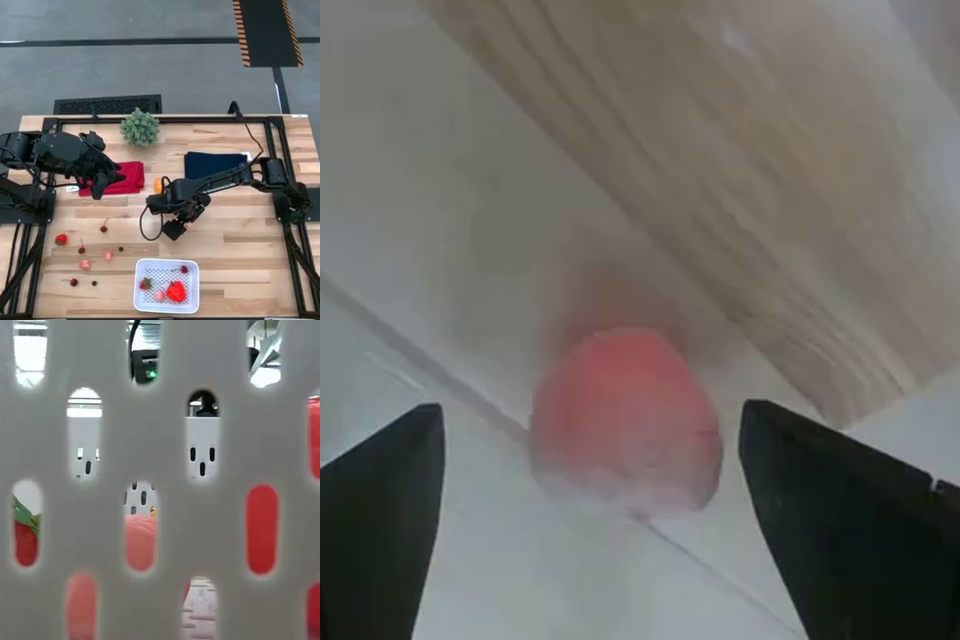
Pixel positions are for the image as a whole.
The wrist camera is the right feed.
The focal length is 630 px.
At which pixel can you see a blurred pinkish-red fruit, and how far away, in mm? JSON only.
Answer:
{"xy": [628, 420], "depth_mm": 101}

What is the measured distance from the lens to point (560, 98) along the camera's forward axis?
0.09m

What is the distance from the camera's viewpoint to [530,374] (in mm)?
117

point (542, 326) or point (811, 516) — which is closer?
point (811, 516)

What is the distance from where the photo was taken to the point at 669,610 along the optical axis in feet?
0.54

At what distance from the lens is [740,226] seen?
0.10 m

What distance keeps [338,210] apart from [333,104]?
0.02 m

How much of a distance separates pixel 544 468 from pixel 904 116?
77 millimetres

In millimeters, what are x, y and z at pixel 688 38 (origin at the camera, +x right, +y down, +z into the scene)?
(6, -38, 87)

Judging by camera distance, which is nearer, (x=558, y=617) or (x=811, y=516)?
(x=811, y=516)

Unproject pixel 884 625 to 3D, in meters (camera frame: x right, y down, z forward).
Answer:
(0.027, 0.034, 0.075)

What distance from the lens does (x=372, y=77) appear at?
0.276 feet

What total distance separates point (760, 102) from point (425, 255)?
0.185ft

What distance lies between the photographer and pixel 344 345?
109 millimetres

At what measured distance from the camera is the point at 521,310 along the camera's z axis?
10.9 centimetres

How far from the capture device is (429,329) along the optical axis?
10.9cm
